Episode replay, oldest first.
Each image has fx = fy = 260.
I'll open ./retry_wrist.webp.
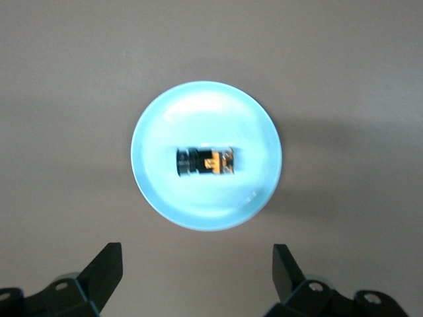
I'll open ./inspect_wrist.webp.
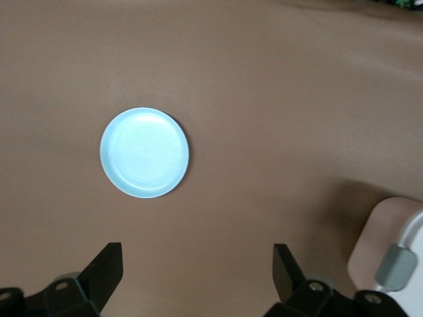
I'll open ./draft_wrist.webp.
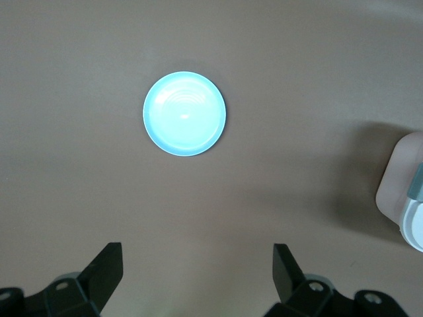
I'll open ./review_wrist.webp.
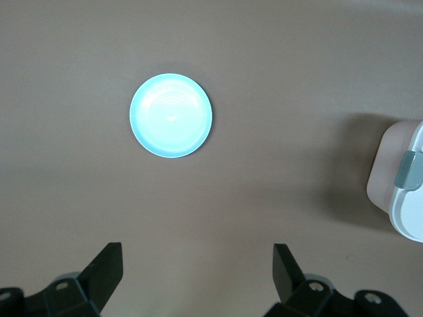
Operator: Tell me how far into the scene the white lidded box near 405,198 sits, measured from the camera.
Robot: 431 mm.
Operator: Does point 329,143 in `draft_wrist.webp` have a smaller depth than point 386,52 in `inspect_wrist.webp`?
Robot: No.
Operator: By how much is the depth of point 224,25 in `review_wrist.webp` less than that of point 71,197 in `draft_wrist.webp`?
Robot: 86 mm.
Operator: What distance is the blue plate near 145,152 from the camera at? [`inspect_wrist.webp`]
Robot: 531 mm.
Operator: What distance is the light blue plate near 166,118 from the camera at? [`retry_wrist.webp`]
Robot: 319 mm.
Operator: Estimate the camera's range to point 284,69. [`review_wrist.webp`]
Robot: 556 mm.
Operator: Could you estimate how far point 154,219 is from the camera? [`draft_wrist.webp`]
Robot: 630 mm.
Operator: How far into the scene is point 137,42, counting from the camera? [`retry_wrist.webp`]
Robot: 312 mm.
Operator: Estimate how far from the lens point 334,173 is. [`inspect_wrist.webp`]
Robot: 508 mm.
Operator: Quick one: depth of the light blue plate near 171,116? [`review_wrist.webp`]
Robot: 578 mm.
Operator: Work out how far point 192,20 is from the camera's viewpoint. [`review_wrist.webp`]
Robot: 549 mm.
